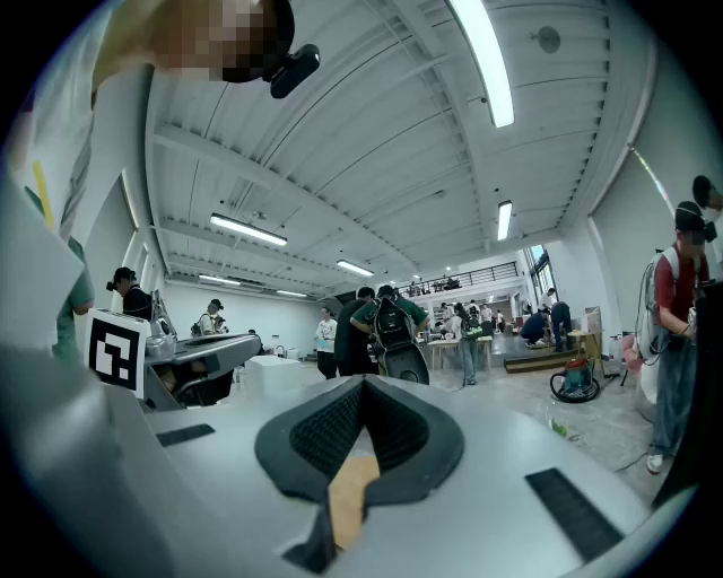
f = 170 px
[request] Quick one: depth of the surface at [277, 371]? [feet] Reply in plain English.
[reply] The camera is separated from the surface at [277, 371] by 8.9 feet.
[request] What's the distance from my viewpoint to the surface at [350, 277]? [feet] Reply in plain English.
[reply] The surface at [350, 277] is at a depth of 16.1 feet.
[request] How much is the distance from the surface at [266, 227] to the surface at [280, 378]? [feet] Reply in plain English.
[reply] The Euclidean distance from the surface at [266, 227] to the surface at [280, 378] measures 8.8 feet.
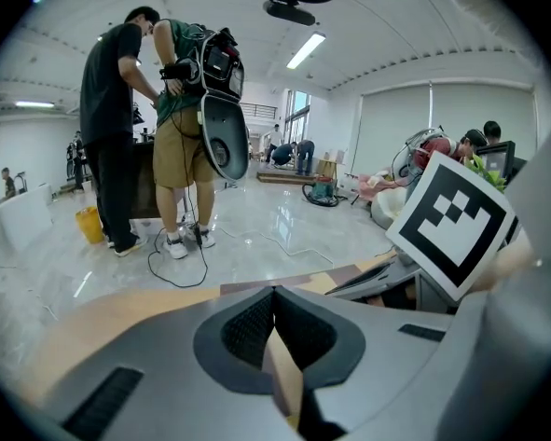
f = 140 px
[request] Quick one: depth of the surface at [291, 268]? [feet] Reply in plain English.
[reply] The camera is separated from the surface at [291, 268] by 3.0 feet.
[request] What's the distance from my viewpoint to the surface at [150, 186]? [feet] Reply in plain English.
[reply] The surface at [150, 186] is at a depth of 2.9 feet.
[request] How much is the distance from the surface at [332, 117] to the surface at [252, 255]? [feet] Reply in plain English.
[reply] The Euclidean distance from the surface at [332, 117] to the surface at [252, 255] measures 13.3 feet.
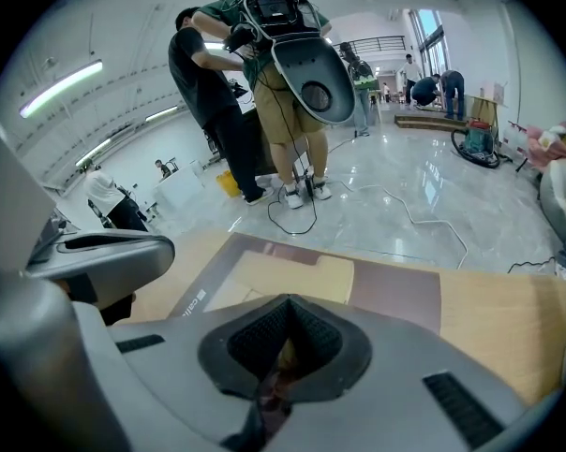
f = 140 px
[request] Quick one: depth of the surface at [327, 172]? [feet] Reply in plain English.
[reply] The camera is separated from the surface at [327, 172] by 4.2 feet.
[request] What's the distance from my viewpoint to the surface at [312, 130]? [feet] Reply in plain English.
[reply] The surface at [312, 130] is at a depth of 2.4 feet.
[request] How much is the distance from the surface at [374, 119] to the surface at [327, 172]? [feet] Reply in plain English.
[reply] The Euclidean distance from the surface at [374, 119] to the surface at [327, 172] measures 7.9 feet.
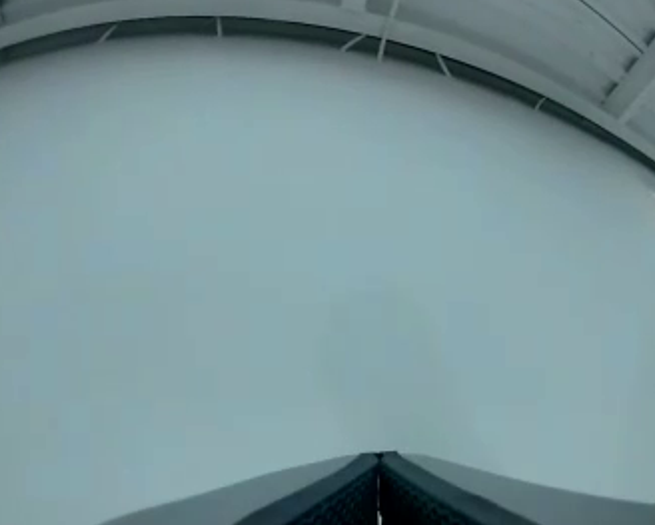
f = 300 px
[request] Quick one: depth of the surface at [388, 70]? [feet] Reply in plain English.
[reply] The camera is separated from the surface at [388, 70] by 2.6 feet.
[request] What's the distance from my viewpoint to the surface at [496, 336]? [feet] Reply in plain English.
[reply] The surface at [496, 336] is at a depth of 1.6 feet.
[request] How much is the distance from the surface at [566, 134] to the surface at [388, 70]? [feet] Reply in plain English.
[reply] The Euclidean distance from the surface at [566, 134] to the surface at [388, 70] measures 2.0 feet.
